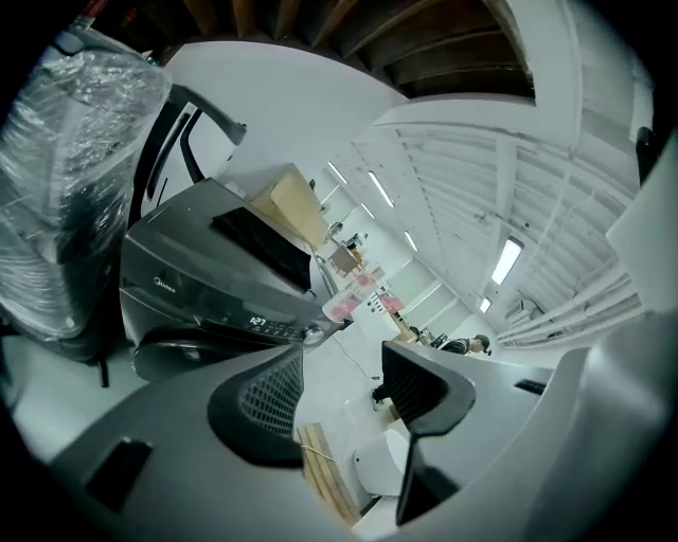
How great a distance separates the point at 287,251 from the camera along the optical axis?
22.74 inches

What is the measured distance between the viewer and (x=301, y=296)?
0.45m

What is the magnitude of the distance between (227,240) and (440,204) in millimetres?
3146

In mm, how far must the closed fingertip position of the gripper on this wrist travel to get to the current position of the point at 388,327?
3510

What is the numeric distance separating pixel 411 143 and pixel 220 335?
110.22 inches

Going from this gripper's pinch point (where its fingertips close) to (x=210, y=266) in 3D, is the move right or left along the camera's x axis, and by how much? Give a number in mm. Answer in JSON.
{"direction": "left", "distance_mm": 268}

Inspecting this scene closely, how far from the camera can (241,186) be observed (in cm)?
121.4

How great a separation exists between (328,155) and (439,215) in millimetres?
2444

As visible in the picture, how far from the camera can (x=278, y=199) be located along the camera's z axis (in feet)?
2.94

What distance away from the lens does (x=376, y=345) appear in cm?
329.9

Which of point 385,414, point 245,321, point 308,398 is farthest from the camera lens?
point 385,414

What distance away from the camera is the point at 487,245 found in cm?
198.1

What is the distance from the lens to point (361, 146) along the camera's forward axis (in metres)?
2.93

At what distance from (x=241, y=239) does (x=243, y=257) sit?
6.6cm

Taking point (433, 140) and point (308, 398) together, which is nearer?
point (308, 398)

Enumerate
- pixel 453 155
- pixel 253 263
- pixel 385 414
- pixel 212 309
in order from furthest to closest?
pixel 385 414 > pixel 453 155 > pixel 253 263 > pixel 212 309

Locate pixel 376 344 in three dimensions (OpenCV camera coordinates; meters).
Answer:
(0.779, 1.672, 3.298)

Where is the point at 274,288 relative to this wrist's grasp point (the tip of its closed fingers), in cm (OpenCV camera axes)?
(-17.6, -0.4, 27.6)

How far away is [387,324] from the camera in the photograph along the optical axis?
3.26 metres

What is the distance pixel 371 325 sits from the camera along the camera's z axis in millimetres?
3432

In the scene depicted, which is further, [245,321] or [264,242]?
[264,242]

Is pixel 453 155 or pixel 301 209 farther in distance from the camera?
pixel 453 155

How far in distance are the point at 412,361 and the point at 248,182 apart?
1.68 metres

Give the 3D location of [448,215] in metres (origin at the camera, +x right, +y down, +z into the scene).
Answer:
(1.919, -0.963, 2.473)

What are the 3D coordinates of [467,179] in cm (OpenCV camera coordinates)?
(154.9, -110.3, 150.6)

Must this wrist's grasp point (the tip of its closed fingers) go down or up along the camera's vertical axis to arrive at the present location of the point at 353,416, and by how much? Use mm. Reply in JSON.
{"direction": "down", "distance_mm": 1592}

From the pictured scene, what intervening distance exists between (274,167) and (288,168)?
0.439 ft
